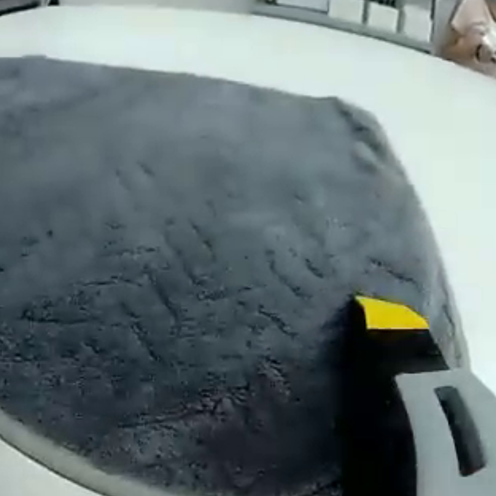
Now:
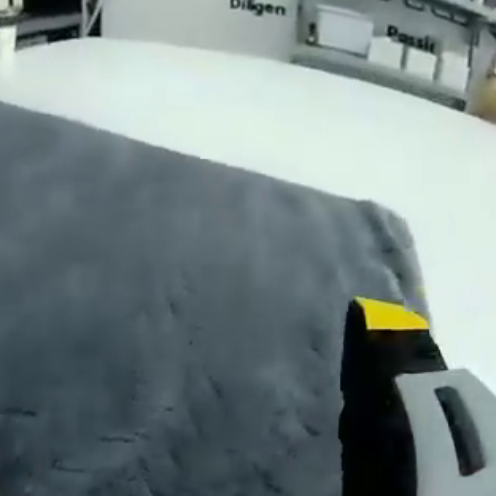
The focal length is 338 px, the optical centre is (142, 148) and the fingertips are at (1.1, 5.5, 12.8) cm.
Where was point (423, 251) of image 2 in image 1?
[393, 134]
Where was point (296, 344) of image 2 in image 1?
[279, 194]
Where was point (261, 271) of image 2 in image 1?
[236, 146]
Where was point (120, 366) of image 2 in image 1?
[96, 218]
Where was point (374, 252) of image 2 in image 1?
[345, 131]
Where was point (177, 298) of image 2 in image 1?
[152, 166]
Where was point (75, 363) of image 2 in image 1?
[53, 216]
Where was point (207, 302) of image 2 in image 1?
[182, 169]
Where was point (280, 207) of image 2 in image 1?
[249, 102]
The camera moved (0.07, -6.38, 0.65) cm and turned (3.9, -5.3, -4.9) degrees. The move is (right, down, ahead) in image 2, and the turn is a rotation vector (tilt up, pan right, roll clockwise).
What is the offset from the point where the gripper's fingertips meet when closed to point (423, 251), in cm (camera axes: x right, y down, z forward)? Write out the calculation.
In image 1: (393, 134)
Lens distortion: too large to triangulate
Estimated depth ≈ 20.8 cm
Right of the camera ≈ 24.6 cm
Down from the camera ≈ 9.1 cm
From the fingertips = (right, down, depth) - fingertips = (24.6, 9.1, 20.8) - (1.1, 5.5, 12.8) = (23.5, 3.6, 8.0) cm
If I closed now, would that point be between the fingertips? no
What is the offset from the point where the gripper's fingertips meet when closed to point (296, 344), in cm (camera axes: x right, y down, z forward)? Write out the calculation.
In image 1: (279, 194)
Lens distortion: too large to triangulate
Estimated depth ≈ 14.9 cm
Right of the camera ≈ 8.5 cm
Down from the camera ≈ 10.8 cm
From the fingertips = (right, down, depth) - fingertips = (8.5, 10.8, 14.9) - (1.1, 5.5, 12.8) = (7.4, 5.3, 2.1) cm
If I closed now, would that point be between the fingertips? no
